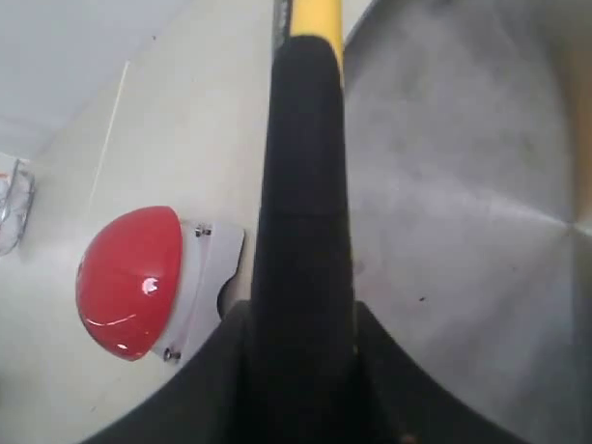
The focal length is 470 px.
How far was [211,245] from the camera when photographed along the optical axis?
268 millimetres

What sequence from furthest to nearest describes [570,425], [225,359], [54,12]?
[54,12] > [570,425] > [225,359]

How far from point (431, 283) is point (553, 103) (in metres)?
0.068

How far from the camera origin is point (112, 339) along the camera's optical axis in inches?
10.42

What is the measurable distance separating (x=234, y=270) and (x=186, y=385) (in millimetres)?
196

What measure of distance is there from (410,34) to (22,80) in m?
0.844

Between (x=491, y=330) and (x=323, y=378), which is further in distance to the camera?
(x=491, y=330)

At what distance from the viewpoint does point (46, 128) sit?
112.6 cm

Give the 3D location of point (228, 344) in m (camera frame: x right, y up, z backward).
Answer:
(-0.013, -0.024, -0.093)

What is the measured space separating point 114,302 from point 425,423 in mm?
219

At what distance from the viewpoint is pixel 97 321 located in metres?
0.265

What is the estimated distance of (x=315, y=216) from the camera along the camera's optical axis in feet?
0.298

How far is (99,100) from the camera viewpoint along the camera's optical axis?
817 millimetres

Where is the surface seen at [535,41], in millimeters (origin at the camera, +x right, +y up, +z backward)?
(77, 58, -151)

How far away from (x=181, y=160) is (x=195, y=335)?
0.636ft

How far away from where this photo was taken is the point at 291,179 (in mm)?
94

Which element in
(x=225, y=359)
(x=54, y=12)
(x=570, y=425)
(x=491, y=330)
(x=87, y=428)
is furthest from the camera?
(x=54, y=12)

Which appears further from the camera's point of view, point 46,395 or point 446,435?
point 46,395

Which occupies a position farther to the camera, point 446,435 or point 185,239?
point 185,239

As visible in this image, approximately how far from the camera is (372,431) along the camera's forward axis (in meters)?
0.078

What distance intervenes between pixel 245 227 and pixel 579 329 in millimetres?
194

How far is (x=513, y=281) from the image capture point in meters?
0.141

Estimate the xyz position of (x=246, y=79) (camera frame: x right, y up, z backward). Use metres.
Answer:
(-0.035, 0.102, -0.337)
